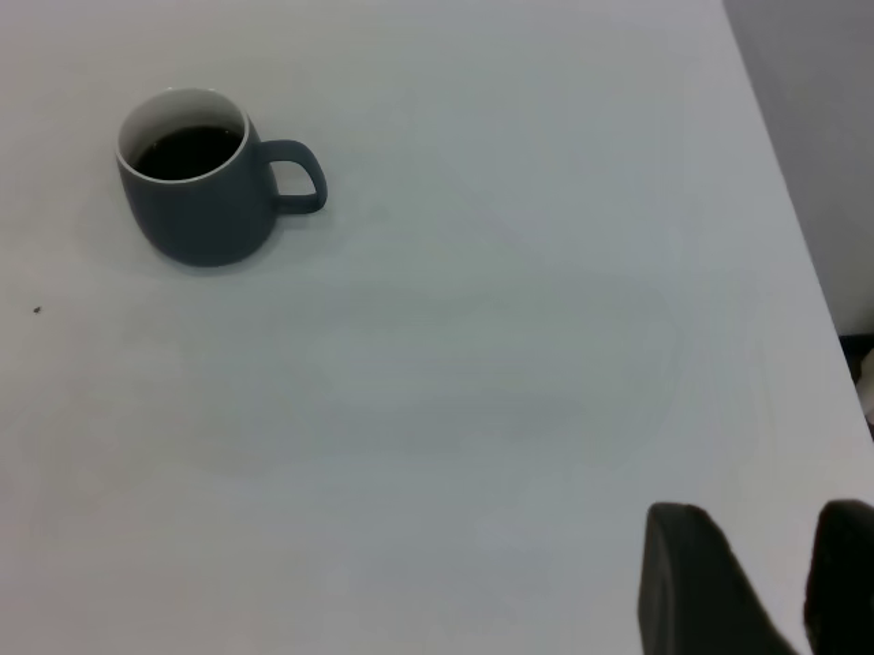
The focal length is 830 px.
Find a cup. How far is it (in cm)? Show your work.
Pixel: (213, 217)
Edges: (162, 93), (261, 244)
Apparent span = √((261 - 162)² + (244 - 93)²) = 181 px
True span ≈ 11.5 cm
Depth = focal length × true span / apparent span = 830 × 11.5 / 181 = 52.7 cm
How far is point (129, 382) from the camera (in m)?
0.51
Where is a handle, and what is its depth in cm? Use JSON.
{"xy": [275, 150], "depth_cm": 55.3}
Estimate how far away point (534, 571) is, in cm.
46.3
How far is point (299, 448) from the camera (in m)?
0.49
